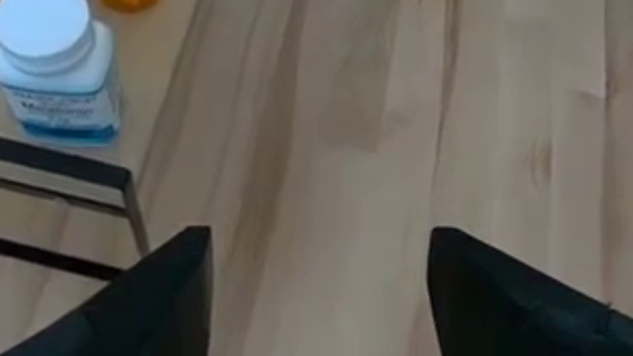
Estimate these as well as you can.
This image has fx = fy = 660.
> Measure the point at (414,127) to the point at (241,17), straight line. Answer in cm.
17.3 cm
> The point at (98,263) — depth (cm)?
45.2 cm
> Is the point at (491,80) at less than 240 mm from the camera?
no
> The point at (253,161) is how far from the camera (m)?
0.502 m
